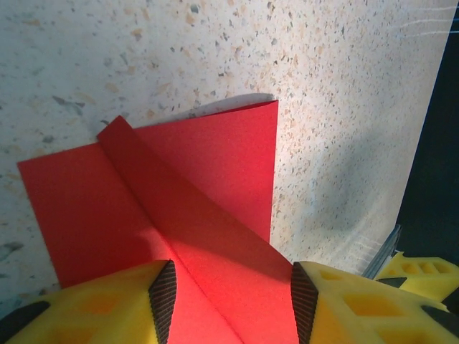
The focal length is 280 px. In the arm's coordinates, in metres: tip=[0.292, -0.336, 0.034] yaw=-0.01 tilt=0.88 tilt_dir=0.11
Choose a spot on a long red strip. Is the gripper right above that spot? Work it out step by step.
Long red strip: pixel (241, 274)
Going straight down, the gripper lands at: (224, 269)
Gap right in the picture ~ 0.005 m
Gap up in the picture ~ -0.004 m
Picture right, in the arm's axes = (cos(yaw), sin(yaw)) = (cos(-0.01), sin(-0.01)) = (1.000, -0.010)
Picture up, in the arm's axes = (-sin(yaw), cos(yaw)) = (0.010, 1.000)
Move = gap right * picture right + gap up * picture up = 0.005 * (1.000, -0.010) + (-0.004) * (0.010, 1.000) = (0.005, -0.004) m
New position = tip + move = (0.292, -0.336) + (0.005, -0.004) = (0.297, -0.340) m
Distance to move = sqrt(0.005**2 + (-0.004)**2) = 0.006 m
Lined up (within 0.02 m)? 0.006 < 0.02, so yes
